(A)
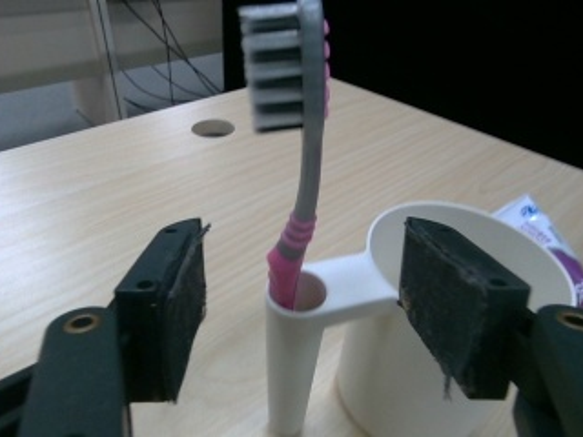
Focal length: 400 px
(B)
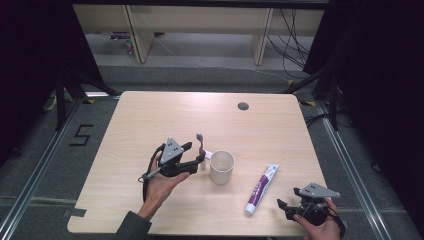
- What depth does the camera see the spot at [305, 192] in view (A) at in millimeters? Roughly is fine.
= 108
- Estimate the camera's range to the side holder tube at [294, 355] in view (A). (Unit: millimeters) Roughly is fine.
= 140
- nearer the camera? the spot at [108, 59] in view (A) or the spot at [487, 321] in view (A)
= spot at [487, 321] in view (A)
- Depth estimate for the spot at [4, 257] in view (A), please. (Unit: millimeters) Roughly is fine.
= 268
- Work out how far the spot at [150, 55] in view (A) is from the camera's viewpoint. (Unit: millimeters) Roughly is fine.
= 1570
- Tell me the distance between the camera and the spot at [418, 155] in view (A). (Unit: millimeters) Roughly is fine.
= 433
